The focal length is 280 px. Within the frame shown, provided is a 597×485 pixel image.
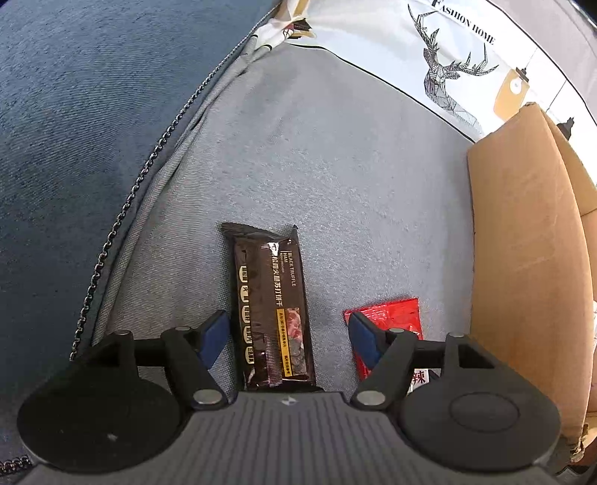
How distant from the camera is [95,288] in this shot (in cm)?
12.0

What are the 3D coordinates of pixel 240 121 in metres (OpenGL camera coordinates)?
(-0.043, 0.109, -0.217)

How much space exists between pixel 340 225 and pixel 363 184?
1.86 inches

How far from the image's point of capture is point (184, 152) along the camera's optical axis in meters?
0.183

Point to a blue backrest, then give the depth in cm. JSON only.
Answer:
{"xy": [74, 112], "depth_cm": 6.6}

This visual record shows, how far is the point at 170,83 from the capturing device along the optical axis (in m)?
0.125

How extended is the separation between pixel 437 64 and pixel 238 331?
0.475 metres

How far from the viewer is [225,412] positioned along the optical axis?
0.182 ft

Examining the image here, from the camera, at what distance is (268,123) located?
22.4cm

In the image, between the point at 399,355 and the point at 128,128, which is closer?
the point at 399,355

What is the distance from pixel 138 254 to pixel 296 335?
110 millimetres

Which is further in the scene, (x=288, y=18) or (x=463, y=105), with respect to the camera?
(x=463, y=105)

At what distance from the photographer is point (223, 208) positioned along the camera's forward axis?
18.5 centimetres

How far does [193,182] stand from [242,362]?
0.403ft

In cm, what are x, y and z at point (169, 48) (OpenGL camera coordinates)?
(-6.3, 10.4, -10.5)

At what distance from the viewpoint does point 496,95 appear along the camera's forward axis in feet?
1.110

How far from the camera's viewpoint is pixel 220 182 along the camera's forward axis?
0.624 feet

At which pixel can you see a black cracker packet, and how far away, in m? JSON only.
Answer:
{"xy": [270, 309], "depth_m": 0.161}

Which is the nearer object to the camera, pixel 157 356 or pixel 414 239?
pixel 157 356
